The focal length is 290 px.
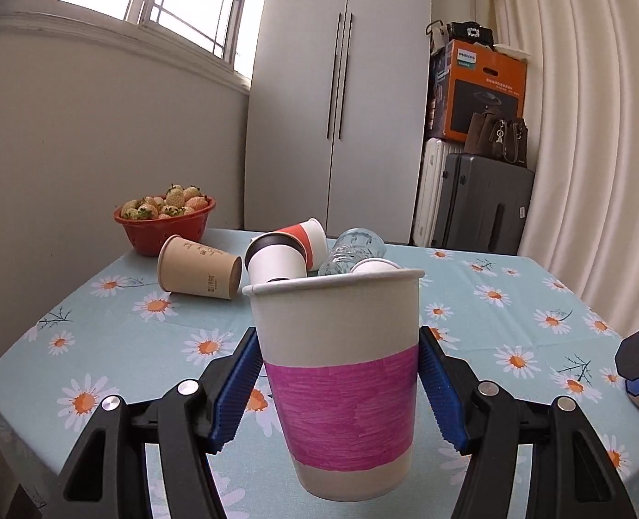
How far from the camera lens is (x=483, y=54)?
945 millimetres

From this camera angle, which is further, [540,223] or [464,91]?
[464,91]

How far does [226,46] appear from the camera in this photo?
1104mm

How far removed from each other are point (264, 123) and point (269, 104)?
11.7 centimetres

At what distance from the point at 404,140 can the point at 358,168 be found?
0.999 feet

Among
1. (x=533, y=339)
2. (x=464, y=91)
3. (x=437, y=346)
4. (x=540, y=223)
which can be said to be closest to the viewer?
(x=437, y=346)

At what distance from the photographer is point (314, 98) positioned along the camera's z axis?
1.40m

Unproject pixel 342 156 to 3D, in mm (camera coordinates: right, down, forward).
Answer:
(122, -573, 1511)

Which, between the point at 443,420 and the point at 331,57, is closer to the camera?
the point at 443,420

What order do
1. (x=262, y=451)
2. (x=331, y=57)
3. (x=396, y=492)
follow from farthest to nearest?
(x=331, y=57)
(x=262, y=451)
(x=396, y=492)

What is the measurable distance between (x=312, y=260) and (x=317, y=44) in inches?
58.87

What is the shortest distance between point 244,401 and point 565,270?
1.20 meters

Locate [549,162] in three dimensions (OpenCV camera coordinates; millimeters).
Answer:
(954, -415, 863)

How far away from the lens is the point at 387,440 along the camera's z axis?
85 mm

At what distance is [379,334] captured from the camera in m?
0.09

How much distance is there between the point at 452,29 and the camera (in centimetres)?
94.6

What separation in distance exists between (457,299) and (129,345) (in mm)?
391

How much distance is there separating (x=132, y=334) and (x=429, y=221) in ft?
4.78

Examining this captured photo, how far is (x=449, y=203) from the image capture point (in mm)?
1201

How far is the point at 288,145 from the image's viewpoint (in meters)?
1.51

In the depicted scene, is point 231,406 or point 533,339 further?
point 533,339

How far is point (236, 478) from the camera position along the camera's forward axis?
13.0 cm

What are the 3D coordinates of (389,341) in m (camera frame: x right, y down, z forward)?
(0.022, 0.026, 0.086)
